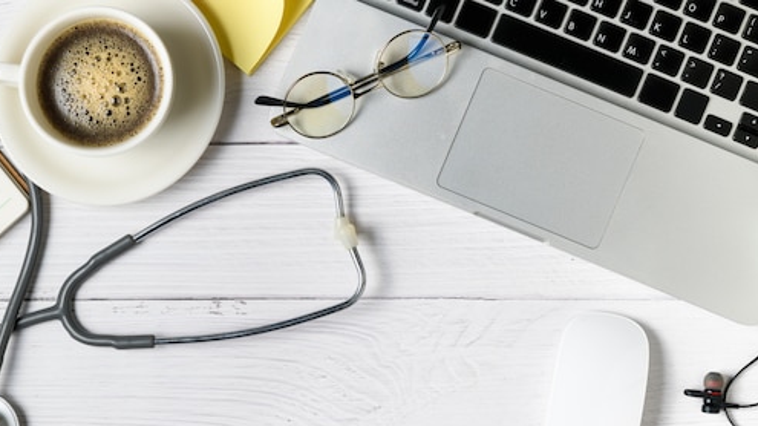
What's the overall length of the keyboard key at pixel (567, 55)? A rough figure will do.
That's around 0.09m.

